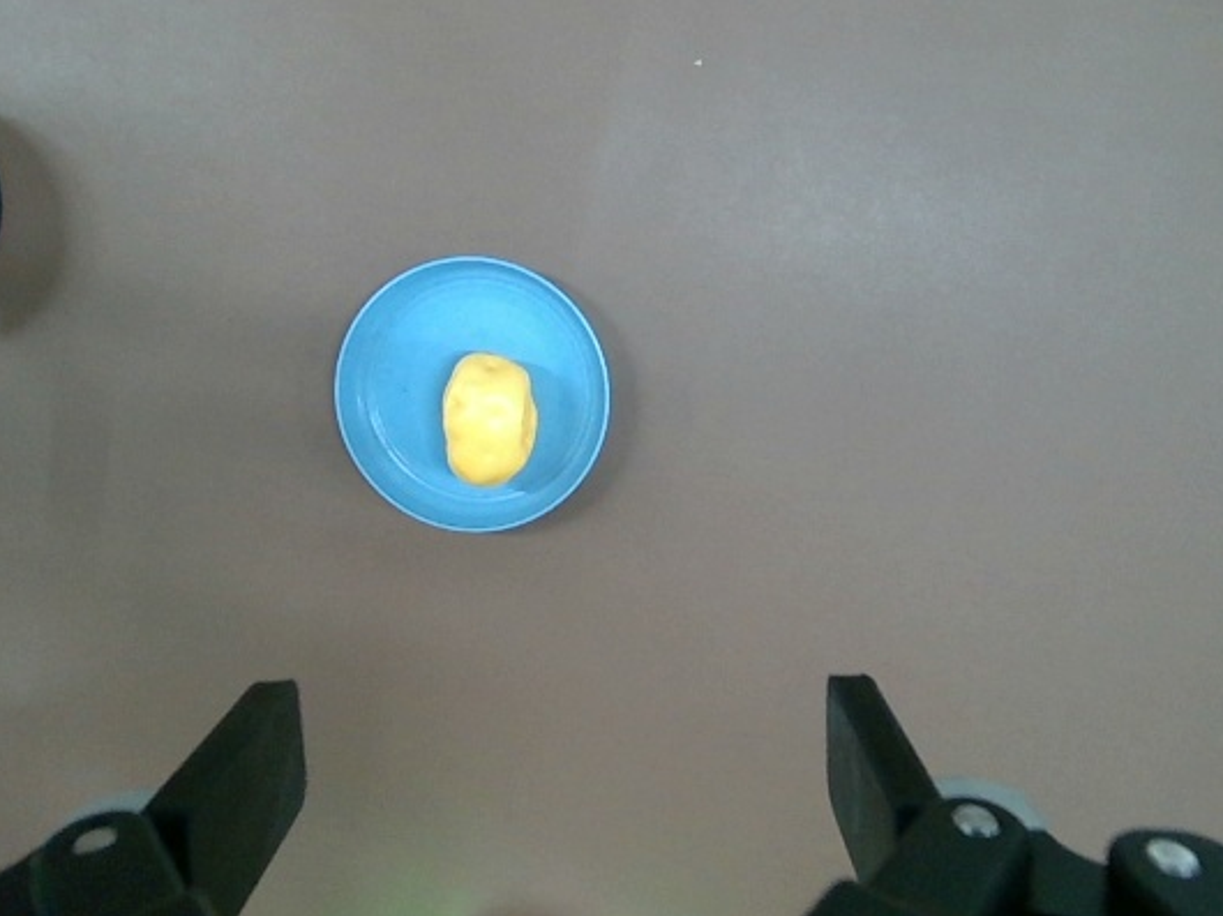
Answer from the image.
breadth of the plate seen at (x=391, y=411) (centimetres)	19.9
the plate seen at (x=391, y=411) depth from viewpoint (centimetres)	65.7
